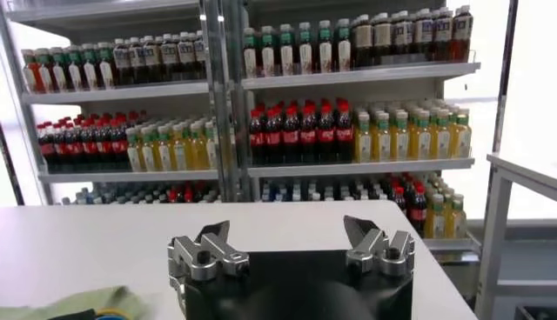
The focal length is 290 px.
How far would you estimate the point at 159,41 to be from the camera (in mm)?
1189

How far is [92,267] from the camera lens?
0.478 m

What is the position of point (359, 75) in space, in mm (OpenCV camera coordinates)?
(287, -327, 1067)

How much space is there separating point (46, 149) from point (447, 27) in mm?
1736

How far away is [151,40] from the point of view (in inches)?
46.71

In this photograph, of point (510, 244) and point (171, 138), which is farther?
point (510, 244)

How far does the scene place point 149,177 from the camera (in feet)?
4.104

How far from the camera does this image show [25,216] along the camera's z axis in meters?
0.690

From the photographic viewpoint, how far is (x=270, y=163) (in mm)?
1215

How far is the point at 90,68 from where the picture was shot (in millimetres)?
1223

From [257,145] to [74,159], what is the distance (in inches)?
33.60

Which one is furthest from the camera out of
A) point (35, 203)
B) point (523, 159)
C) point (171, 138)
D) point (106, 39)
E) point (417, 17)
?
point (35, 203)

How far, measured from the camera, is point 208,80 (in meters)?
1.030

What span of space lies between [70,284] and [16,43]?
2191 mm

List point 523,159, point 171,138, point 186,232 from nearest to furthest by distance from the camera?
point 186,232 < point 523,159 < point 171,138

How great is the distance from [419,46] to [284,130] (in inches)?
23.38

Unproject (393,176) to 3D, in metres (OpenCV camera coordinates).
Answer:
(0.500, 0.060, 1.284)

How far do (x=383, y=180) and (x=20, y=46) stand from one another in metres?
2.351

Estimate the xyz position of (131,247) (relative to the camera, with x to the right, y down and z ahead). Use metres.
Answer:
(-0.277, 0.155, 0.530)

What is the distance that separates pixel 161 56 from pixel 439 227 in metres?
1.328

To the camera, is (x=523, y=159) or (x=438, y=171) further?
(x=438, y=171)

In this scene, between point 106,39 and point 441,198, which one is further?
point 106,39

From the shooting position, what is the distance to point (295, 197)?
3.964ft
